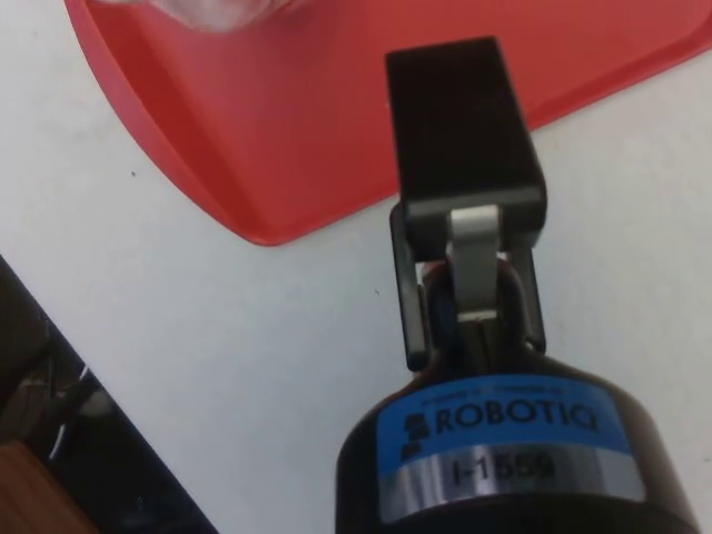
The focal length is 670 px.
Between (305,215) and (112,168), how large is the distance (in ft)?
0.504

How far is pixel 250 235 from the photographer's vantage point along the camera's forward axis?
0.495 meters

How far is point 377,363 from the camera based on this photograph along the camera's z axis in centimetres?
54.4

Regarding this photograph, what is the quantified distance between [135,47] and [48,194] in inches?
6.20

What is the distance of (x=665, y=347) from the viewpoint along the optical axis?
0.480m

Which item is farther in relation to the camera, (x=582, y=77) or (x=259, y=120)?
(x=259, y=120)

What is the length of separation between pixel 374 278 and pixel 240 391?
173 mm

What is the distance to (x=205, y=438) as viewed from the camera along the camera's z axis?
63.0 centimetres

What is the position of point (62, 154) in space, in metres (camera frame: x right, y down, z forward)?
(-0.225, -0.095, 0.521)

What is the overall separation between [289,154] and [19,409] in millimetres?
1496

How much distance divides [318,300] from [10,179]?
26.4cm

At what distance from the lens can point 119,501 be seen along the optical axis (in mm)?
1837

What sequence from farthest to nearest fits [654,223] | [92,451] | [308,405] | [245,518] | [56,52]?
[92,451] → [245,518] → [308,405] → [56,52] → [654,223]

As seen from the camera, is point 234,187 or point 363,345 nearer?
point 234,187

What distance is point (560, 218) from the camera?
1.489 feet

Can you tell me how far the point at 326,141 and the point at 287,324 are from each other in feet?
0.520

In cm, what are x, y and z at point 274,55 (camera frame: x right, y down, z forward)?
(-5.5, -14.7, 44.5)

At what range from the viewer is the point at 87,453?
70.48 inches

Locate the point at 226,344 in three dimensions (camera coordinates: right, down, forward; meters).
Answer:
(-0.111, 0.055, 0.571)

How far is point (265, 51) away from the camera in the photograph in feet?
1.463

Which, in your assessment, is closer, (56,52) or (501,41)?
(501,41)

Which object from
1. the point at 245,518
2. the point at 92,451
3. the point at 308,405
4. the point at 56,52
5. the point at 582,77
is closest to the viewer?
the point at 582,77

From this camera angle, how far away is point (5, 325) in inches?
58.89
